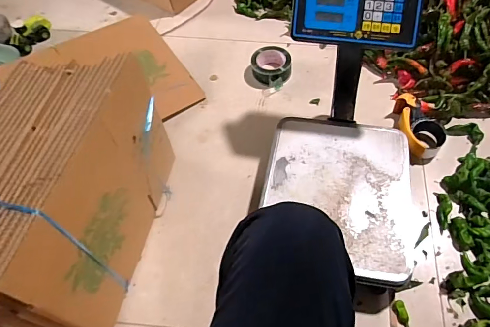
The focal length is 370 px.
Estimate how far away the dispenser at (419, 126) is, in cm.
94.7
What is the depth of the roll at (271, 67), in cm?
106.0
